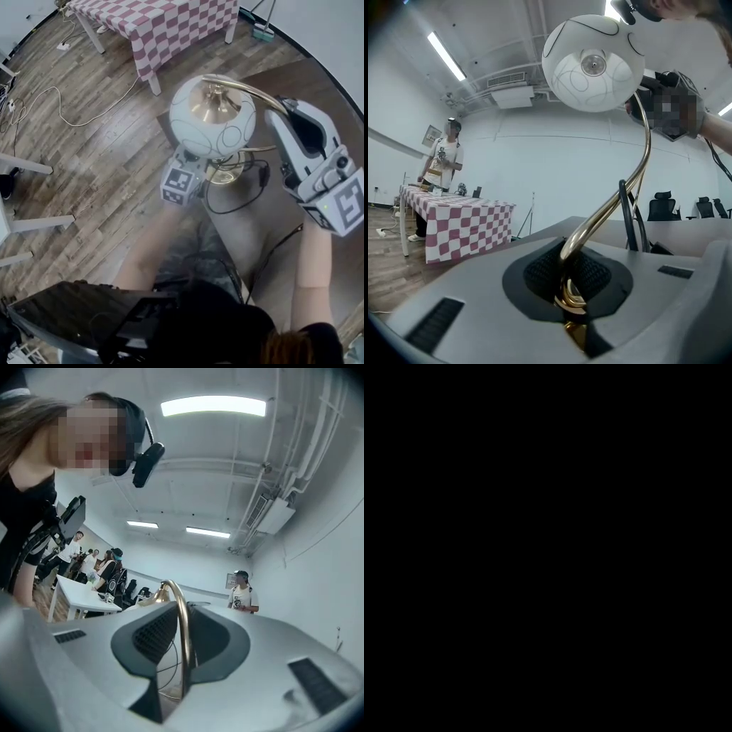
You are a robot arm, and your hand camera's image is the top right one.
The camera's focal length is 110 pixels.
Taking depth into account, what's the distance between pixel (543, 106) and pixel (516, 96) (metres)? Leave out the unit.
0.67
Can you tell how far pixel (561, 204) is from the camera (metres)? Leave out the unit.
1.80
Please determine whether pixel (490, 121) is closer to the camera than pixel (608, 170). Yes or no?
no
